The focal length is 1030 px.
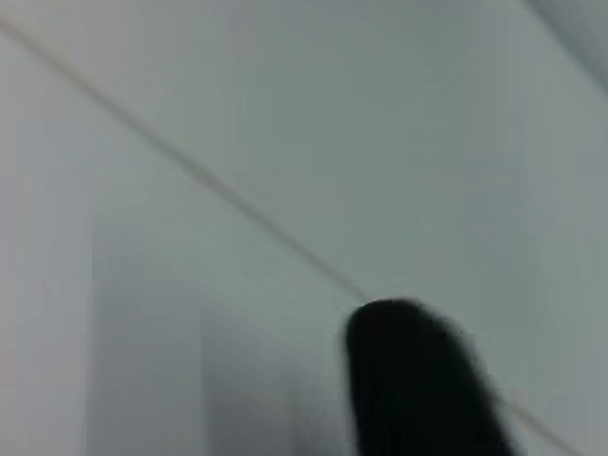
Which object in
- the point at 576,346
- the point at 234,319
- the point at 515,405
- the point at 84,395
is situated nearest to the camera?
the point at 84,395

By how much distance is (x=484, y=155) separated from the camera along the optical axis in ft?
1.876

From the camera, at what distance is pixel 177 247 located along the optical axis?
0.285 meters

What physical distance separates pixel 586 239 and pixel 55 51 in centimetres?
42.5

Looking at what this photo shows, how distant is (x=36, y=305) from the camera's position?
0.228 metres

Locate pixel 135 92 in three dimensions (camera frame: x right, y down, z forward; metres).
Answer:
(-0.051, -0.041, 0.316)

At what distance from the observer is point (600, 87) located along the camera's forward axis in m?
1.011

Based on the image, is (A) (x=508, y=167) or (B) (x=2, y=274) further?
(A) (x=508, y=167)

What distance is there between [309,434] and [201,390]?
0.040m

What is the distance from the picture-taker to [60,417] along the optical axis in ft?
0.700

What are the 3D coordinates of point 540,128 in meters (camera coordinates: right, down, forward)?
(0.162, -0.068, 0.717)

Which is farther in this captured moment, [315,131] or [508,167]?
[508,167]

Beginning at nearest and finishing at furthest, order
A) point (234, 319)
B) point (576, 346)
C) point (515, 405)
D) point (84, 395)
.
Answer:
point (84, 395) → point (234, 319) → point (515, 405) → point (576, 346)

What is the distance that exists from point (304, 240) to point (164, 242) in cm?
7.6

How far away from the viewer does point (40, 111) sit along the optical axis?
272 mm

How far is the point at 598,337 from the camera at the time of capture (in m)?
0.541

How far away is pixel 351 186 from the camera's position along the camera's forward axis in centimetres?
40.5

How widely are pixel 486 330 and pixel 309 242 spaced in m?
0.113

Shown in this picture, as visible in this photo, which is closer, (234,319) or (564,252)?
(234,319)

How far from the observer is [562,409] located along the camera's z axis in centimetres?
44.3

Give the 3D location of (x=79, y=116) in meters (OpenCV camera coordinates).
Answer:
(-0.061, -0.030, 0.284)

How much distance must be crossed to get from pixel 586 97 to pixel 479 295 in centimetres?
52.9

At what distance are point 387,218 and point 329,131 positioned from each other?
4.2 centimetres
